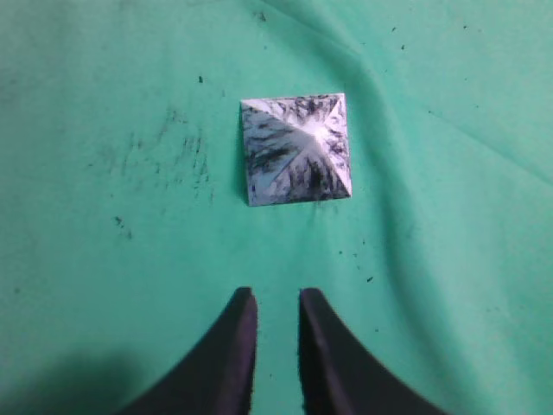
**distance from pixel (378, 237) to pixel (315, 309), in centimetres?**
15.5 centimetres

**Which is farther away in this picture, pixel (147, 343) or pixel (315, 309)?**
Pixel (147, 343)

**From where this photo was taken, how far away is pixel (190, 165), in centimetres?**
23.8 centimetres

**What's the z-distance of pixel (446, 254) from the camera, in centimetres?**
25.1 centimetres

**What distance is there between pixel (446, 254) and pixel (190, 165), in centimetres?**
15.8 centimetres

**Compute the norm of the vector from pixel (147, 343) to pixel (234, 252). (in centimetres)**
6.7 centimetres

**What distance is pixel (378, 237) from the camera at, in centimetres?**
24.7 centimetres

